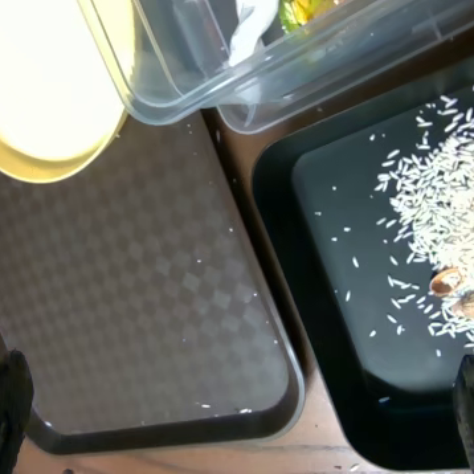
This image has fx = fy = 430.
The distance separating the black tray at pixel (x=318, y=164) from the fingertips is 0.17 m.
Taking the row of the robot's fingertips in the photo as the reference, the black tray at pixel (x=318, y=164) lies above it.
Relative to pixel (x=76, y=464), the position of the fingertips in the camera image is higher.
